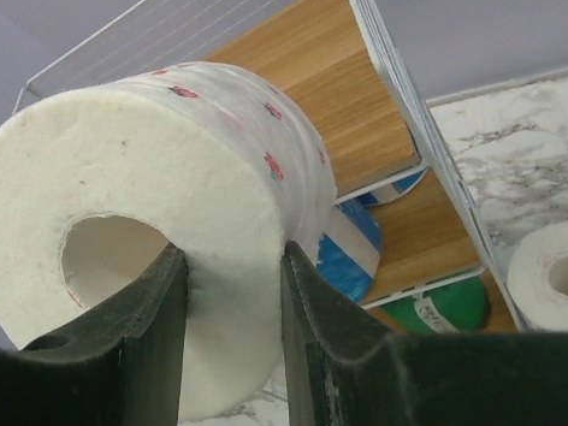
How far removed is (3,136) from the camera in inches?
5.19

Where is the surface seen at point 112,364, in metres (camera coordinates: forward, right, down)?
(0.071, -0.026, 0.023)

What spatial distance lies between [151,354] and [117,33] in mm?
365

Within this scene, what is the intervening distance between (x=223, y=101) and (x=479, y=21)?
1.984ft

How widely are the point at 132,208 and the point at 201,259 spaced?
0.079ft

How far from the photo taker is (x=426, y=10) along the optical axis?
62.6 cm

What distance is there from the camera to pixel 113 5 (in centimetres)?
67.2

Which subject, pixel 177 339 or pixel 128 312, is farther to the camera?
pixel 177 339

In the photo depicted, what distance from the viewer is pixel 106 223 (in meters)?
0.15

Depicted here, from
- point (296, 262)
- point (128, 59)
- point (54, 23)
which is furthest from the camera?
point (54, 23)

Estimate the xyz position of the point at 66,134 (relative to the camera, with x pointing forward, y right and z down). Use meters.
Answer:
(0.128, -0.061, -0.022)

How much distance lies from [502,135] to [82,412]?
0.72 metres

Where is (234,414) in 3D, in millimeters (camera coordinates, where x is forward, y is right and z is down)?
(709, -75, 299)

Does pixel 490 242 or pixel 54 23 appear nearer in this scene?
pixel 490 242

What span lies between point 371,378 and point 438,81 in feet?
2.52

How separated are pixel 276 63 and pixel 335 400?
309 millimetres

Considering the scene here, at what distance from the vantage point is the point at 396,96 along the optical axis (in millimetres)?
213

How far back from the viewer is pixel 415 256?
0.39m

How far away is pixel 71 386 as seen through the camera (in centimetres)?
5.6

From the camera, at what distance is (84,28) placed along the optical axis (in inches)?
28.23

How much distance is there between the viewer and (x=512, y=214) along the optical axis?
62.7cm

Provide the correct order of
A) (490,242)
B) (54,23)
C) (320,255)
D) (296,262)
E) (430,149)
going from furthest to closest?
(54,23) → (490,242) → (320,255) → (430,149) → (296,262)

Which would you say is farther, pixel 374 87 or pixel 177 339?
pixel 374 87
